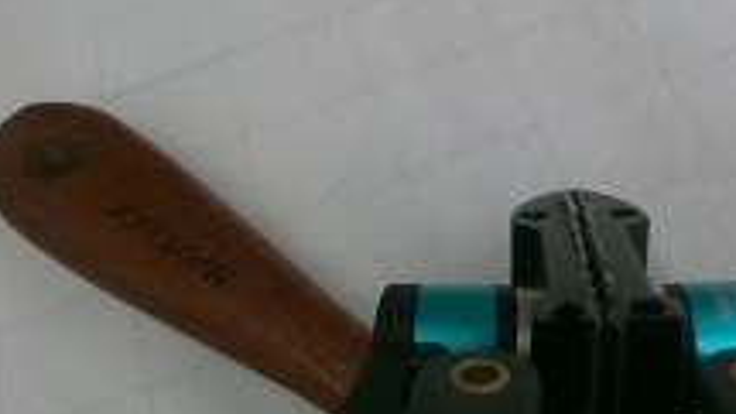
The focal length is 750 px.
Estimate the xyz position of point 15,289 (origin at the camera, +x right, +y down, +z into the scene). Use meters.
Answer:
(-0.058, 0.014, 0.136)

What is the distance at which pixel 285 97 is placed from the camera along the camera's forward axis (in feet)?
0.460

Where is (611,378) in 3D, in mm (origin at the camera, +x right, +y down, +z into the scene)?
(25, 17, 72)

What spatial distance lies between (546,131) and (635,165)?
1.6cm

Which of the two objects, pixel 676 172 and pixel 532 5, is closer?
pixel 676 172

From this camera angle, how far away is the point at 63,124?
4.84 inches

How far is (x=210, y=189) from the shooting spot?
0.135 meters

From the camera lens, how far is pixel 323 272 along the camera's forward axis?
0.121 metres

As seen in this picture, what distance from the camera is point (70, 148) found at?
0.420ft

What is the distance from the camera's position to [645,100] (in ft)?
0.393

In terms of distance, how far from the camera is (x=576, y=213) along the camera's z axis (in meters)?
0.090

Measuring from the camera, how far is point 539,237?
8.8 cm

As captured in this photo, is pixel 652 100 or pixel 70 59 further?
pixel 70 59

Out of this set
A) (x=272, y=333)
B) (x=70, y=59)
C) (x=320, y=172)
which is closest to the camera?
(x=272, y=333)

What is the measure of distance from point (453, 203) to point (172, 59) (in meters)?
0.066

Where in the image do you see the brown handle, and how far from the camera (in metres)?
(166, 248), 0.121 metres

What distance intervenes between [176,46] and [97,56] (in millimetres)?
16
